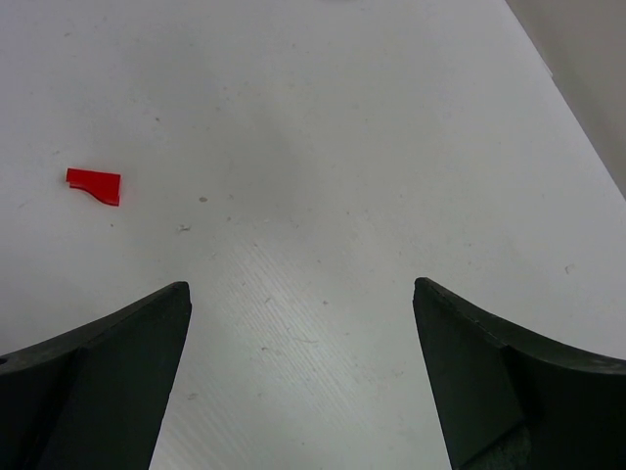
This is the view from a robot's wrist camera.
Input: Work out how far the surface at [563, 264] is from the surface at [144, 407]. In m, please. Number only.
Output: 0.496
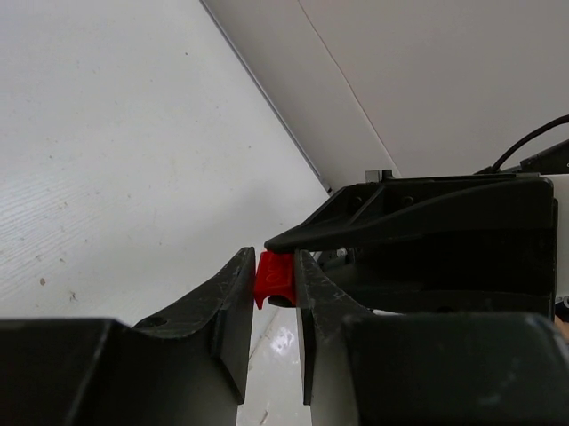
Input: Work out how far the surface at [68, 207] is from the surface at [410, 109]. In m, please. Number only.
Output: 0.649
